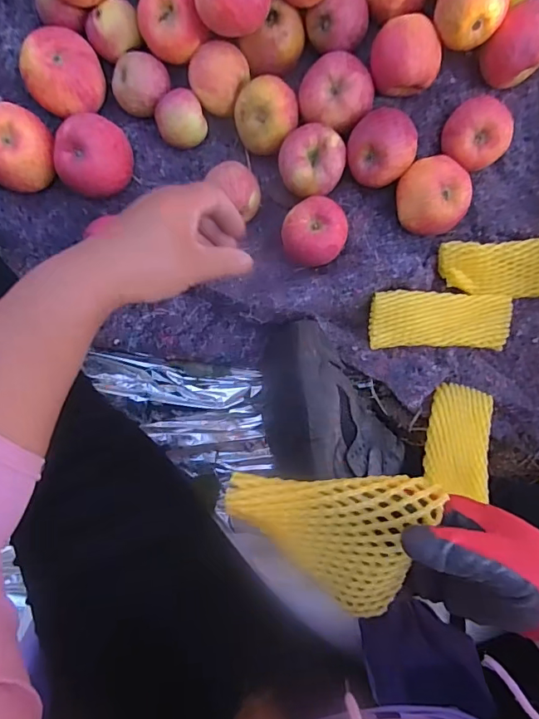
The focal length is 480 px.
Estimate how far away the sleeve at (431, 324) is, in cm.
53.2
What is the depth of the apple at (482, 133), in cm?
51.6
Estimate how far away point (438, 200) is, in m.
0.494
